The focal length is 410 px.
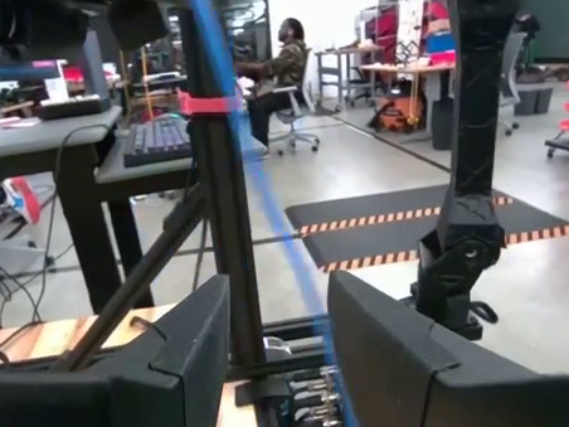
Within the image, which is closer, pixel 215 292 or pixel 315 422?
pixel 215 292

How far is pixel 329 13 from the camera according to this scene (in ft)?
16.821

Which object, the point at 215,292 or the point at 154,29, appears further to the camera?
the point at 154,29

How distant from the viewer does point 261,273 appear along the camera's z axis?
2.055m

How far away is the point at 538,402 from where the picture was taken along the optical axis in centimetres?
4.4

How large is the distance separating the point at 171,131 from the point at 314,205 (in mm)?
1953

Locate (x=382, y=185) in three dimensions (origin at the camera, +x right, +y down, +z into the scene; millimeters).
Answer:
(729, -208, 3177)

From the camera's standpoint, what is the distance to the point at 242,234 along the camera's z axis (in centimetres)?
39.4

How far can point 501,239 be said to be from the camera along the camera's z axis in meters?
0.440

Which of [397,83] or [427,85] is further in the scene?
[397,83]

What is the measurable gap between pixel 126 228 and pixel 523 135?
421.4 centimetres

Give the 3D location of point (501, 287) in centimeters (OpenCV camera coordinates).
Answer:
(93.9, 32.5, 185.4)

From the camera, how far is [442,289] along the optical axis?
0.475 metres

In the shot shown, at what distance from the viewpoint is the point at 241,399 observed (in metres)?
0.430

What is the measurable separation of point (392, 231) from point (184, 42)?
2.220 metres

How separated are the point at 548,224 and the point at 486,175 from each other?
2313 millimetres

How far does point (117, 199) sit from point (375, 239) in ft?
5.804

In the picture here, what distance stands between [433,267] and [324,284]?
4.854 ft

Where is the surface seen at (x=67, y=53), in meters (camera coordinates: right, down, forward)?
(-0.139, -0.102, 0.249)

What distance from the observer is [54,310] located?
70.84 inches

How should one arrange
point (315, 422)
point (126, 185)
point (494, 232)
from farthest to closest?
1. point (126, 185)
2. point (315, 422)
3. point (494, 232)

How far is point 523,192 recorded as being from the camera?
2.849m

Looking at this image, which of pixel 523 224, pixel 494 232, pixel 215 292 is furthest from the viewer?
pixel 523 224
